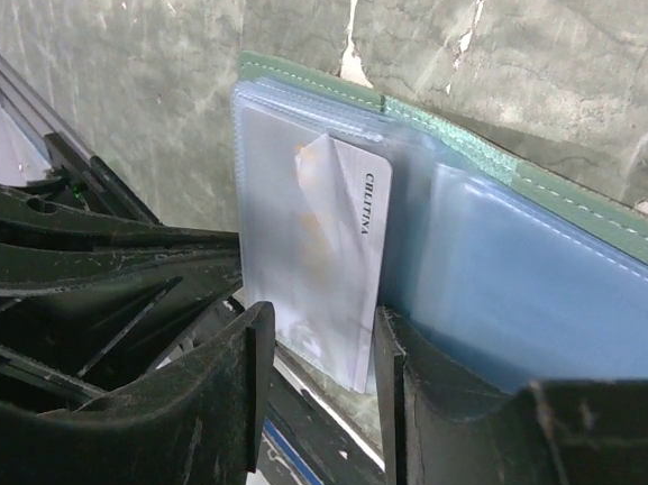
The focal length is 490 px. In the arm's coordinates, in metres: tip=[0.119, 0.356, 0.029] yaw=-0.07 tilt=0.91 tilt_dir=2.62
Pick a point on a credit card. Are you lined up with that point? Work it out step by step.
Credit card: pixel (346, 257)
Going straight down, the gripper lands at: (336, 309)
Gap right in the picture: about 0.005 m
Gap up in the picture: about 0.021 m
Picture right, in the arm's axes = (cos(yaw), sin(yaw)) = (cos(-0.07), sin(-0.07)) = (0.998, -0.070)
Picture up, in the arm's axes = (-sin(yaw), cos(yaw)) = (0.070, 0.998)
Move = gap right * picture right + gap up * picture up = 0.005 * (0.998, -0.070) + 0.021 * (0.070, 0.998) = (0.006, 0.021) m
Target = tip + move = (0.119, 0.356) + (0.006, 0.021) = (0.125, 0.377) m
Length of the move = sqrt(0.006^2 + 0.021^2) = 0.022 m
Lined up (within 0.02 m)? 0.022 >= 0.02, so no
